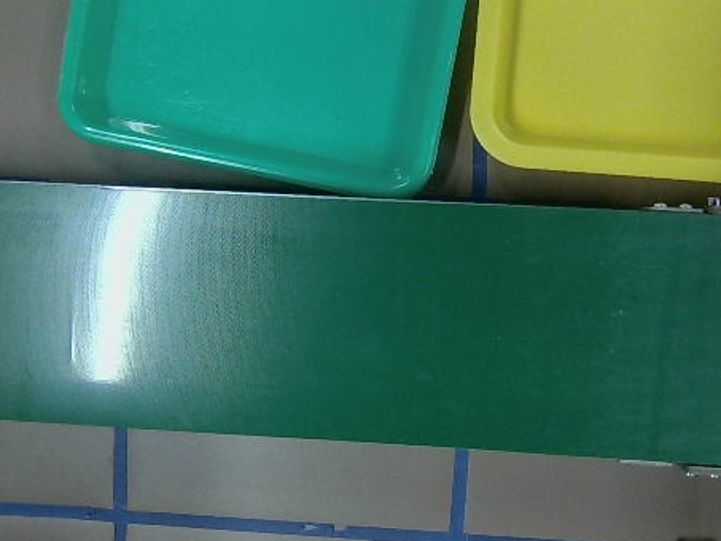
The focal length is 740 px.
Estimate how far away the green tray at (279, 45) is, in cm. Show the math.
Actual size ~ 25.4 cm
Opposite edges: (72, 2), (453, 57)
Size in the image = sqrt((453 - 72)**2 + (57 - 2)**2) = 385 px
Distance = focal length * actual size / size in the image = 740 * 25.4 / 385 = 48.8 cm
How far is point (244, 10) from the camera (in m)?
0.499
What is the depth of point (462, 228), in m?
0.437
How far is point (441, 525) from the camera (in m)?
0.531
